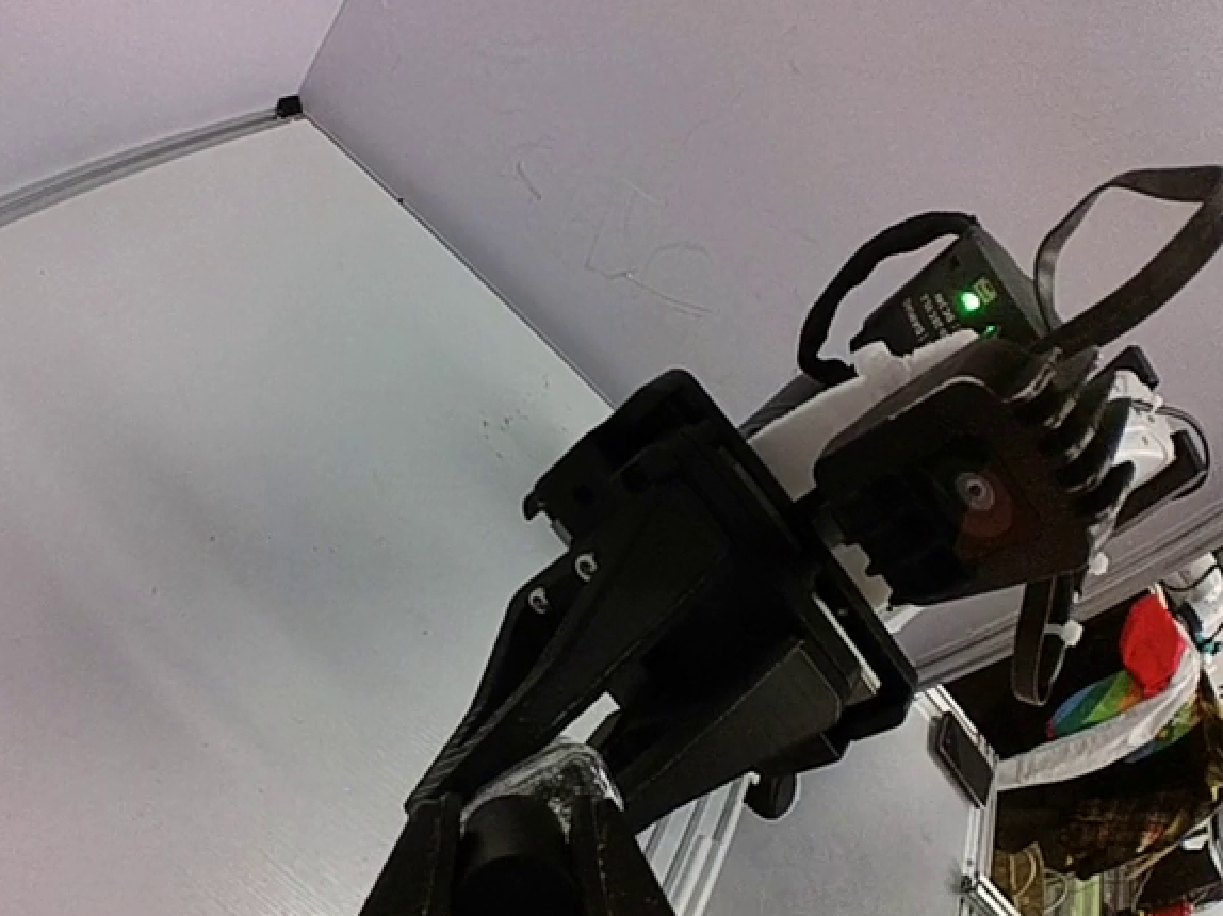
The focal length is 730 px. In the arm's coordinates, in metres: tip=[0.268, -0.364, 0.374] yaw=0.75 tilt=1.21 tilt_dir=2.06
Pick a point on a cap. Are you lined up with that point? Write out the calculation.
Cap: pixel (510, 887)
Spot straight below the gripper: (526, 824)
Gap right in the picture ≈ -0.014 m
Gap up in the picture ≈ -0.012 m
Picture right, in the arm's axes = (cos(yaw), sin(yaw)) = (cos(0.75), sin(0.75)) = (0.732, 0.682)
Picture up, in the arm's axes = (-sin(yaw), cos(yaw)) = (-0.682, 0.732)
Move = gap right * picture right + gap up * picture up = -0.014 * (0.732, 0.682) + (-0.012) * (-0.682, 0.732) = (-0.002, -0.018) m
New position = tip + move = (0.268, -0.364) + (-0.002, -0.018) = (0.266, -0.382) m
Distance to move = sqrt((-0.002)^2 + (-0.018)^2) = 0.018 m
Lined up (within 0.02 m)? 0.018 < 0.02, so yes
